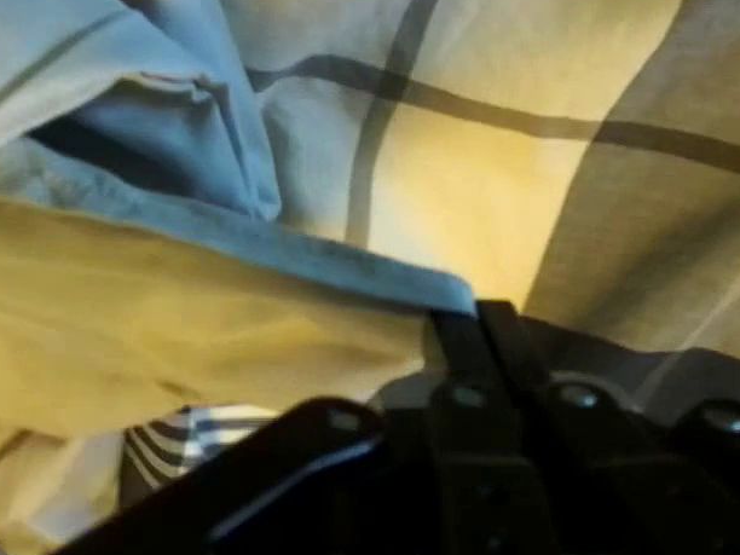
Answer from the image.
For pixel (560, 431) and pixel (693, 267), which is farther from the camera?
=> Pixel (693, 267).
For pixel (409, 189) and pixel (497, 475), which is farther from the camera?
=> Pixel (409, 189).
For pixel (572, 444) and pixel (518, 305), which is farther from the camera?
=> Pixel (518, 305).
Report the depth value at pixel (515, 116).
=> 31.3 cm.
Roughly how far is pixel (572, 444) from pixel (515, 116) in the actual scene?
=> 21.1 cm.
